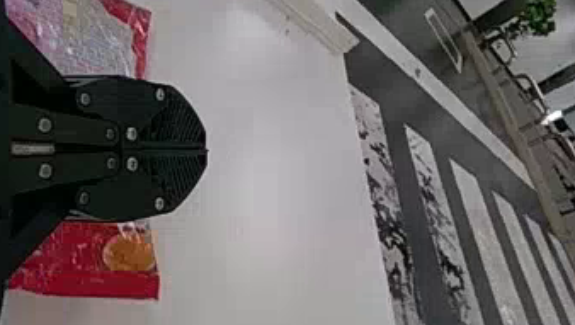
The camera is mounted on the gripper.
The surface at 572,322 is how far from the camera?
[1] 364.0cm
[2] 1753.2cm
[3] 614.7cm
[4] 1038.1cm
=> [1]
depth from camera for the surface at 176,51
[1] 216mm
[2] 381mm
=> [2]
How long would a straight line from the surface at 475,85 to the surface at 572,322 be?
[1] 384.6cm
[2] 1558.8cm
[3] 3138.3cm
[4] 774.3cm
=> [1]
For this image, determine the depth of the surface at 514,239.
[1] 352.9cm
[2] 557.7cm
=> [1]
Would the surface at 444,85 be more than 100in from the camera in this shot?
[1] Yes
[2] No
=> [1]
